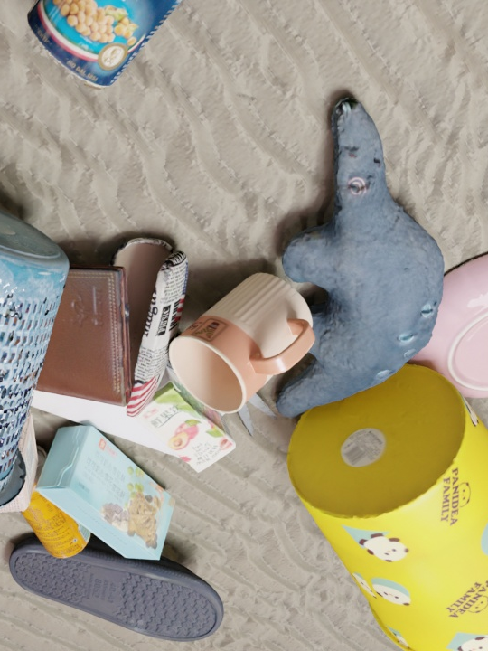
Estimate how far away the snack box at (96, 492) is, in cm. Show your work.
Edges: (50, 447), (165, 540)
Physical size: about 16.0 cm
Size in pixels = sqrt((165 - 50)^2 + (540 - 447)^2) = 148 px
Focal length: about 830 px
Distance from the camera = focal length * physical size / size in pixels = 830 * 16.0 / 148 = 89.7 cm
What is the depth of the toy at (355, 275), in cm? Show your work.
Edges: (353, 97), (337, 401)
Physical size: about 27.3 cm
Size in pixels = sqrt((353 - 337)^2 + (401 - 97)^2) = 304 px
Distance from the camera = focal length * physical size / size in pixels = 830 * 27.3 / 304 = 74.5 cm
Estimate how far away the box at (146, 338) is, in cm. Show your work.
Edges: (132, 238), (145, 407)
Physical size: about 15.0 cm
Size in pixels = sqrt((145 - 132)^2 + (407 - 238)^2) = 169 px
Distance from the camera = focal length * physical size / size in pixels = 830 * 15.0 / 169 = 73.7 cm
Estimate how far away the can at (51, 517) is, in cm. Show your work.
Edges: (31, 494), (85, 547)
Physical size: about 8.3 cm
Size in pixels = sqrt((85 - 31)^2 + (547 - 494)^2) = 76 px
Distance from the camera = focal length * physical size / size in pixels = 830 * 8.3 / 76 = 90.6 cm
